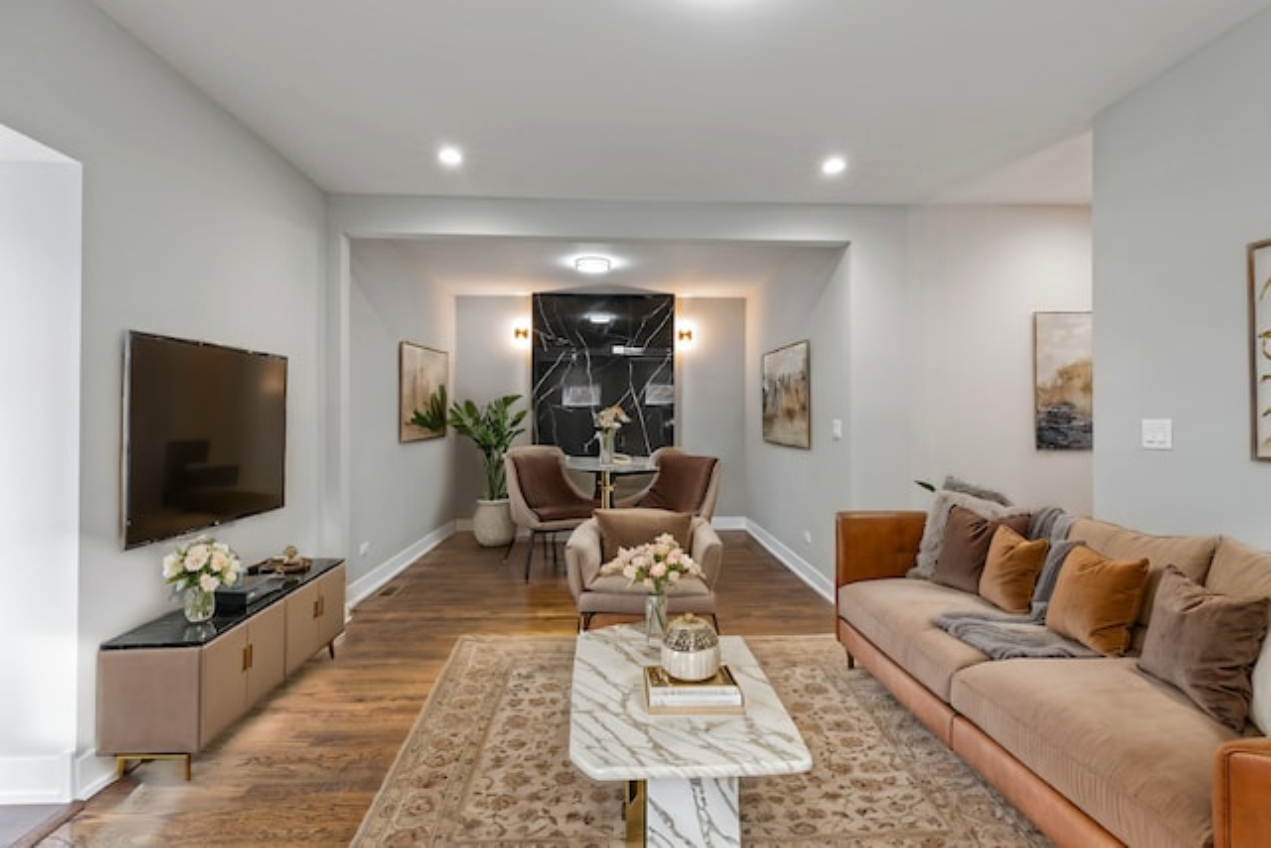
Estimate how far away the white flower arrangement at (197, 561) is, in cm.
248.5
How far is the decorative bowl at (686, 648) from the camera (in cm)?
209.8
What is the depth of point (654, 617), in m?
2.582
